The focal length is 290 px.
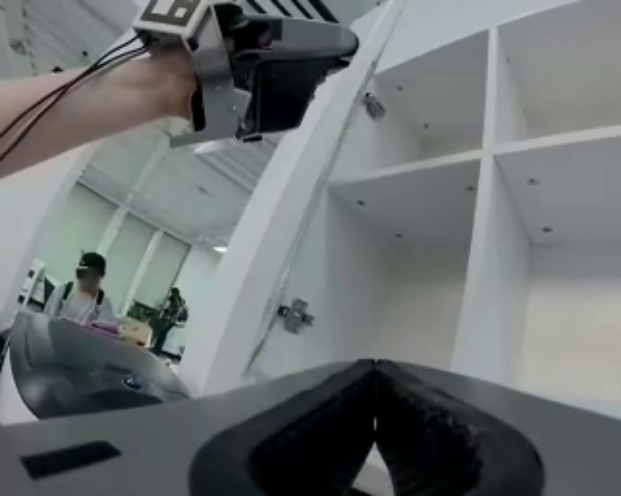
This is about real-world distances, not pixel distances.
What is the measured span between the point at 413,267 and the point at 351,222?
0.523 ft

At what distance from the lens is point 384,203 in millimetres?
462

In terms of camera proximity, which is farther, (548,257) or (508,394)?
(548,257)

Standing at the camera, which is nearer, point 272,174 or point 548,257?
point 548,257

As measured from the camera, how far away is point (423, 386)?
0.081 m

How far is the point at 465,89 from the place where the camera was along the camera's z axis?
0.493 metres

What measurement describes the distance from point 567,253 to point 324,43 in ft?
1.483

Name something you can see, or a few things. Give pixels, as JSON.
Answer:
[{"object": "door", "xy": [319, 184]}]

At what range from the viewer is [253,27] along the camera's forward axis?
20.8 cm

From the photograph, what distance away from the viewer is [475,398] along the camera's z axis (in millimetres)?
69

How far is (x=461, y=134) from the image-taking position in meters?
0.596

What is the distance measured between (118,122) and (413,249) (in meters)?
0.524

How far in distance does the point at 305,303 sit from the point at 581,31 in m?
0.649

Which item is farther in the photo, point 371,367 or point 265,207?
point 265,207

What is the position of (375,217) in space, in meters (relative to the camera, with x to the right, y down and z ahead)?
(0.116, -0.055, 0.518)

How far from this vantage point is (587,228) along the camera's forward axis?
294mm

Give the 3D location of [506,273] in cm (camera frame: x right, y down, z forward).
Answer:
(22.0, 3.4, 28.4)

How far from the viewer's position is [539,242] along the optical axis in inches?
14.68
